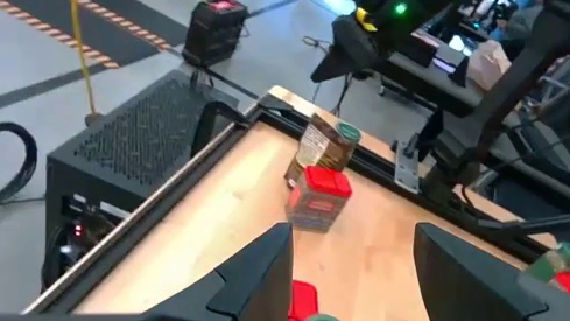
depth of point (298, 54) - 3.7 meters
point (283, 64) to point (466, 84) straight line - 2.4 meters
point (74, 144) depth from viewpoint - 0.9 meters
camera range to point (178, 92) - 1.2 meters
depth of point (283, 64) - 3.3 meters
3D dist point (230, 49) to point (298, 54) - 0.9 meters
